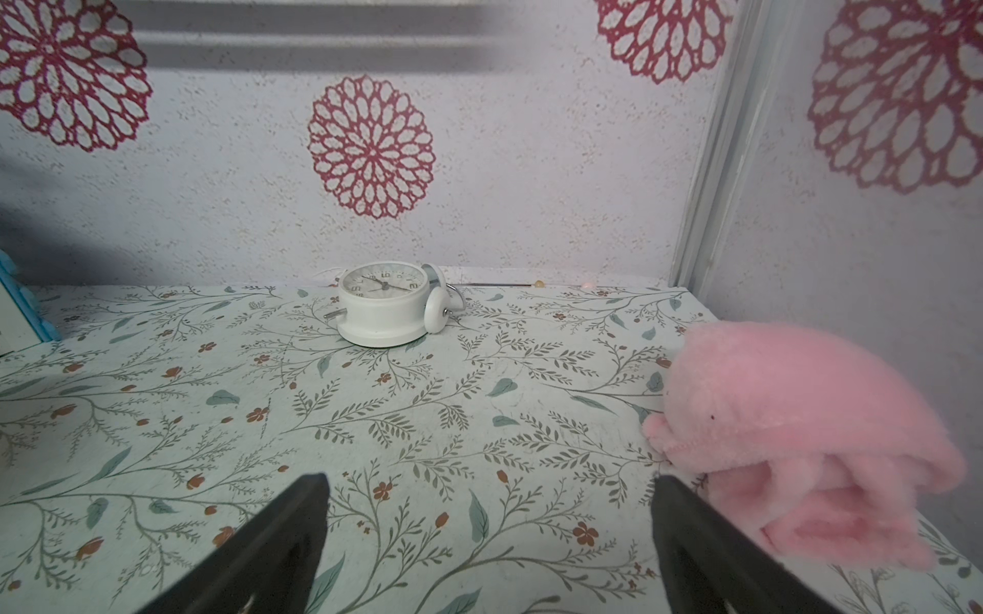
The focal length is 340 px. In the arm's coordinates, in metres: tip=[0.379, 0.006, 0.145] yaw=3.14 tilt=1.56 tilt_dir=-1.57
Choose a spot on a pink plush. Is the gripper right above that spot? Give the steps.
Pink plush: pixel (797, 424)
Going straight down, the gripper lands: below the image
Offset right in the image: about 0.152 m
Offset up in the image: about 0.063 m
Image right, in the arm's axes = (cos(yaw), sin(yaw)) = (cos(3.14), sin(3.14)) = (-1.000, 0.002)
Image up, in the arm's axes = (-sin(yaw), cos(yaw)) = (-0.002, -1.000)
Move = offset right * image right + offset up * image up = 0.152 * (-1.000, 0.002) + 0.063 * (-0.002, -1.000) = (-0.152, -0.063) m
Target = tip + move = (0.379, 0.006) + (-0.152, -0.063) = (0.227, -0.057) m
Length of the move = sqrt((-0.152)^2 + (-0.063)^2) = 0.165 m
Lined up (within 0.02 m)? 0.165 >= 0.02, so no
